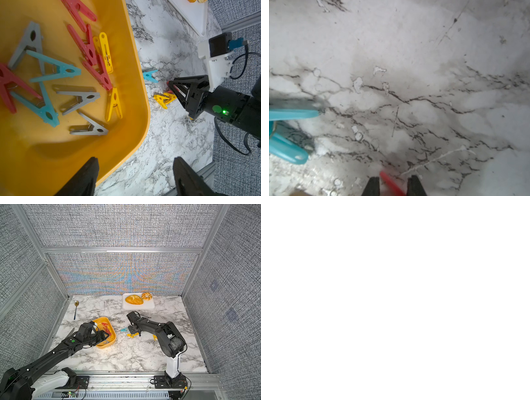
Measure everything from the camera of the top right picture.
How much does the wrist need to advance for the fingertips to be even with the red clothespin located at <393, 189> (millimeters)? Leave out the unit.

7

